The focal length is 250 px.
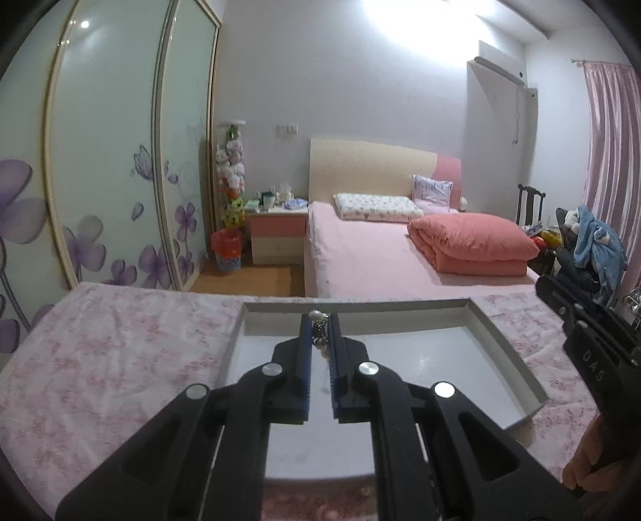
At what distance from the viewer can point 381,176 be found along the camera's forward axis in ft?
6.56

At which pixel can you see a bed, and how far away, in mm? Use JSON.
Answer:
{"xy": [361, 257], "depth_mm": 1222}

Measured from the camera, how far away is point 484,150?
198.0 centimetres

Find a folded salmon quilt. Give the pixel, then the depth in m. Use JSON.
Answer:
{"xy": [473, 245], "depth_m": 1.016}

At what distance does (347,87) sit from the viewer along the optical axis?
171.8 cm

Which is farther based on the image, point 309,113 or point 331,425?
point 309,113

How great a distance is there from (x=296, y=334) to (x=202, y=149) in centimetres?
196.6

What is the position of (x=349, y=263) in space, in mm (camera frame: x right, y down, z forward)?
(141, 7, 1160)

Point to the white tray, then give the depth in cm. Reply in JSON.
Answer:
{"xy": [517, 361], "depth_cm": 20.3}

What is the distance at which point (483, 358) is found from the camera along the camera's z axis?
0.813ft

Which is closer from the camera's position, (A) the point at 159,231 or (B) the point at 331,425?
(B) the point at 331,425

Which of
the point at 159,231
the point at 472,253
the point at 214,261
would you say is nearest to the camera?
the point at 472,253

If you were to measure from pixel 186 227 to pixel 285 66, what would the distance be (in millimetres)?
1563

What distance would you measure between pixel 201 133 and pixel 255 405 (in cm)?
212.3

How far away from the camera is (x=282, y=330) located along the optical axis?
29.2 centimetres

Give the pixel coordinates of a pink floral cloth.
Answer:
[100, 353]

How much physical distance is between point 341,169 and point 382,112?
0.67m

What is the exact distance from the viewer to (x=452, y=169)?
6.536 feet

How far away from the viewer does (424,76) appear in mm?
1667

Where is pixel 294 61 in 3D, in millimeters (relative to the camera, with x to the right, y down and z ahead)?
(-219, -1710, 1578)

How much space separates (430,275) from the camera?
43.19 inches
